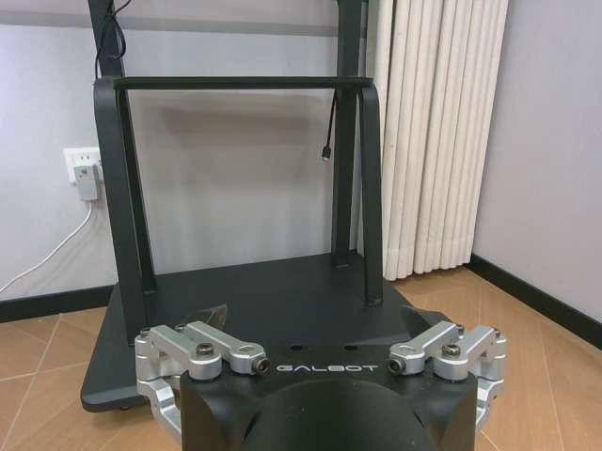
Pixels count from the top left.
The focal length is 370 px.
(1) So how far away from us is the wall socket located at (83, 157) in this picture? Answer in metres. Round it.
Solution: ~0.87 metres
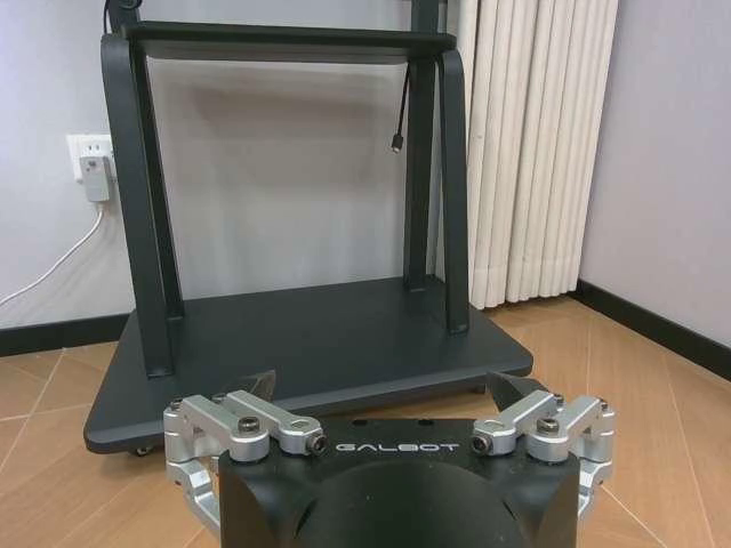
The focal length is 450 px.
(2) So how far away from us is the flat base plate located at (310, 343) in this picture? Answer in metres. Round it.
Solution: ~0.81 metres
